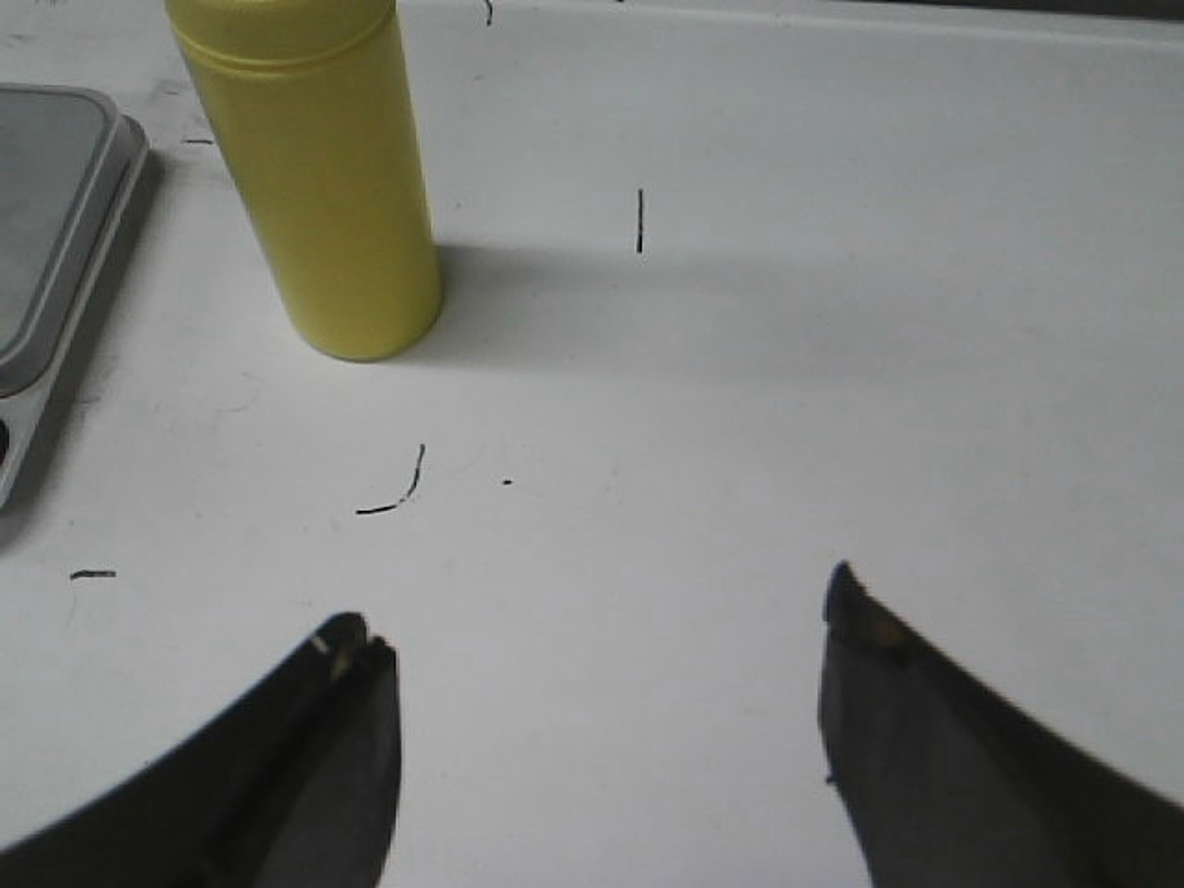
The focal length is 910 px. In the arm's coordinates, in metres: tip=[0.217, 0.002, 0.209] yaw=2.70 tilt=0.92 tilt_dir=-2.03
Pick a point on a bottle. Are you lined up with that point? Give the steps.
Bottle: pixel (298, 78)
Where the gripper would land, going straight down: (600, 864)
Offset right in the image ≈ -0.080 m
Offset up in the image ≈ 0.178 m
Image right, in the arm's axes = (cos(yaw), sin(yaw)) = (cos(2.70), sin(2.70)) = (-0.904, 0.427)
Image up, in the arm's axes = (-sin(yaw), cos(yaw)) = (-0.427, -0.904)
Move = offset right × image right + offset up × image up = -0.080 × (-0.904, 0.427) + 0.178 × (-0.427, -0.904) = (-0.004, -0.195) m
Target = tip + move = (0.217, 0.002) + (-0.004, -0.195) = (0.213, -0.193) m
Distance to move = √((-0.004)² + (-0.195)²) = 0.195 m
Lined up (within 0.02 m)? 0.195 ≥ 0.02, so no
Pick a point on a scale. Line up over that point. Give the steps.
Scale: pixel (71, 152)
Where the gripper would land, going straight down: (600, 864)
Offset right in the image ≈ -0.210 m
Offset up in the image ≈ 0.258 m
Image right, in the arm's axes = (cos(yaw), sin(yaw)) = (cos(2.70), sin(2.70)) = (-0.904, 0.427)
Image up, in the arm's axes = (-sin(yaw), cos(yaw)) = (-0.427, -0.904)
Move = offset right × image right + offset up × image up = -0.210 × (-0.904, 0.427) + 0.258 × (-0.427, -0.904) = (0.080, -0.323) m
Target = tip + move = (0.217, 0.002) + (0.080, -0.323) = (0.297, -0.321) m
Distance to move = √(0.080² + (-0.323)²) = 0.333 m
Lined up to begin with (within 0.02 m)? 0.333 ≥ 0.02, so no
